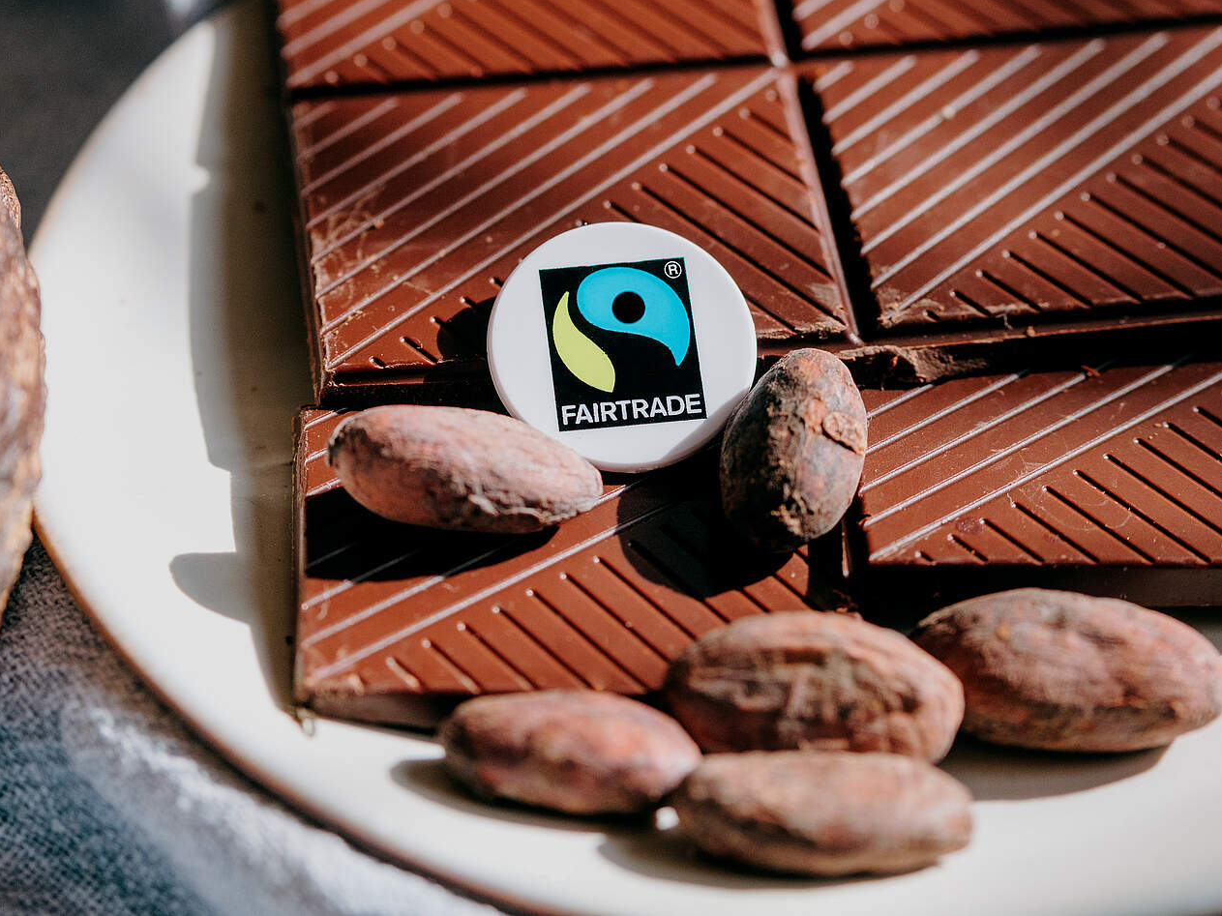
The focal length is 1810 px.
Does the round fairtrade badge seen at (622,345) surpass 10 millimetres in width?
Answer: yes
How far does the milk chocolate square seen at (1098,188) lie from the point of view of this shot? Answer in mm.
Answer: 150 millimetres
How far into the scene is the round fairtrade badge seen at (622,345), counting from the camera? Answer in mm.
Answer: 139 millimetres
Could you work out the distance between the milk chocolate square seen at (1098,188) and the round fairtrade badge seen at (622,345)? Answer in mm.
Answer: 43 millimetres
